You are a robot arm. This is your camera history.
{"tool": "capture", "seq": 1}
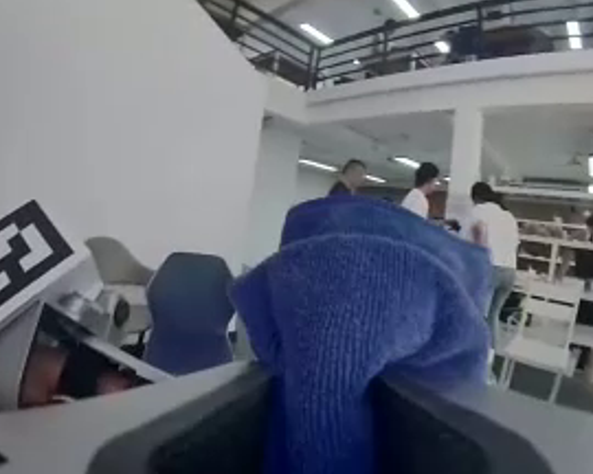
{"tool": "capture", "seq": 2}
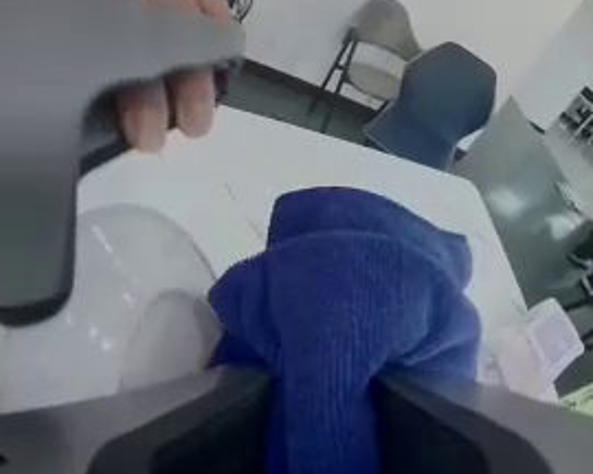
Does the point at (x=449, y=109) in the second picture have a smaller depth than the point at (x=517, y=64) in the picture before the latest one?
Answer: Yes.
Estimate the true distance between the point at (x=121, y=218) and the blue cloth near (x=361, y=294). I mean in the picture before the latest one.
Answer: Approx. 6.7 feet.
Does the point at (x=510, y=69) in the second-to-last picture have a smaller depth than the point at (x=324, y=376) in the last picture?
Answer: No.
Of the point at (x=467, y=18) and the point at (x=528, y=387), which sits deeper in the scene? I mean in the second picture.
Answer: The point at (x=467, y=18).
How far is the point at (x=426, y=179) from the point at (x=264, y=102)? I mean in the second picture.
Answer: Approx. 4.9 feet.
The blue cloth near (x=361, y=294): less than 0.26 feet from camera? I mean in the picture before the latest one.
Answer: No.
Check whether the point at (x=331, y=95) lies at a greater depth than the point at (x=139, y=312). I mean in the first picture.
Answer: Yes.
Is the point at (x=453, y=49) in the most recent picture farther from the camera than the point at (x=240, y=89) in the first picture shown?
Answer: No.
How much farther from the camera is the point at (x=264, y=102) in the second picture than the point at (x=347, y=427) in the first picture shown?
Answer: 5.7 feet.
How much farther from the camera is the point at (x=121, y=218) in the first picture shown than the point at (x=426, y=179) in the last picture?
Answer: 4.1 feet.
